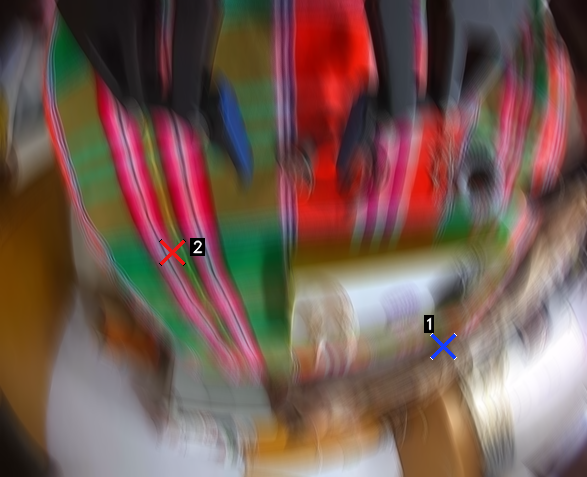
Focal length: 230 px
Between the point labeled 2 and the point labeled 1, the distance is 65.8 cm.
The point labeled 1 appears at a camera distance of 46.0 cm.
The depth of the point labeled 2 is 15.5 cm.
